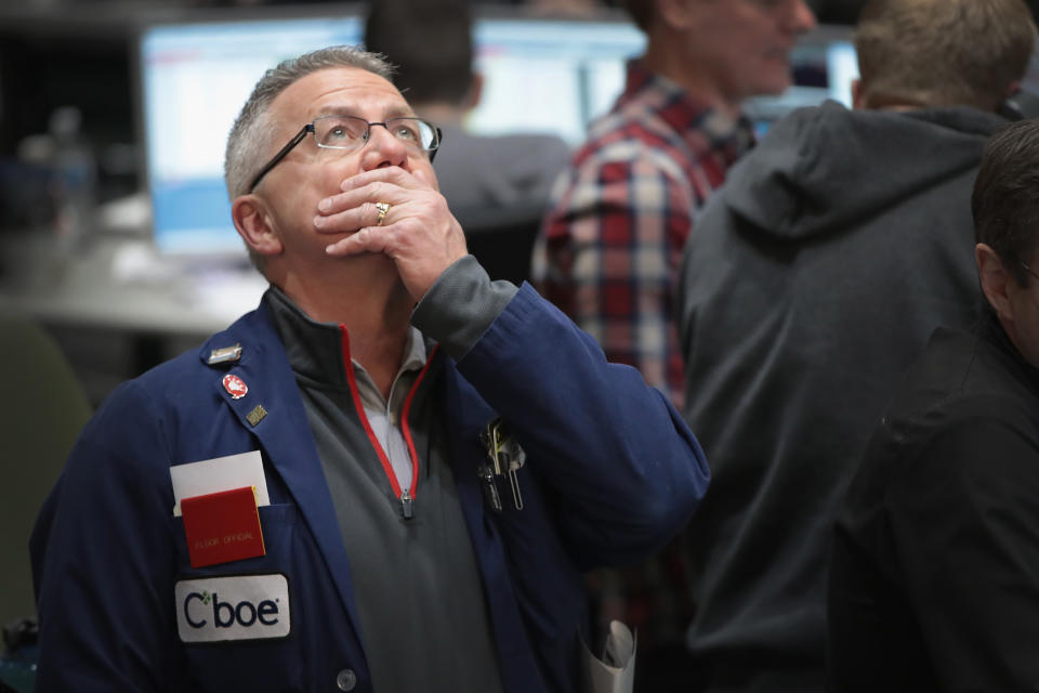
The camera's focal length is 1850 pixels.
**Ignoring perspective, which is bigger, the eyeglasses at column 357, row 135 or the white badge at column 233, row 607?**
The eyeglasses

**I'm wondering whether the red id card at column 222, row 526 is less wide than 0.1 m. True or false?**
True

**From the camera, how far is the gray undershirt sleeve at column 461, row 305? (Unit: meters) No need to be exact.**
1.4 m

